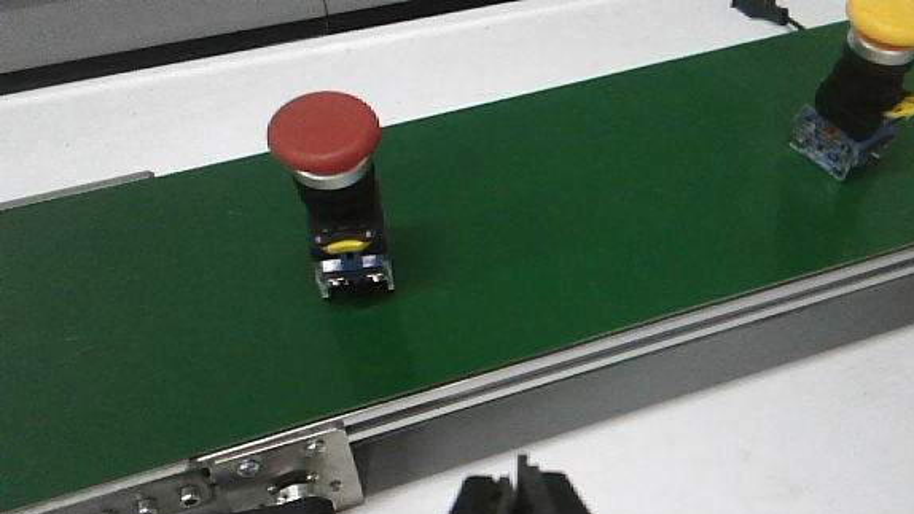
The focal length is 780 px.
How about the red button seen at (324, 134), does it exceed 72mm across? no
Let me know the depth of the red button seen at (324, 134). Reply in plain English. I'd say 260mm.
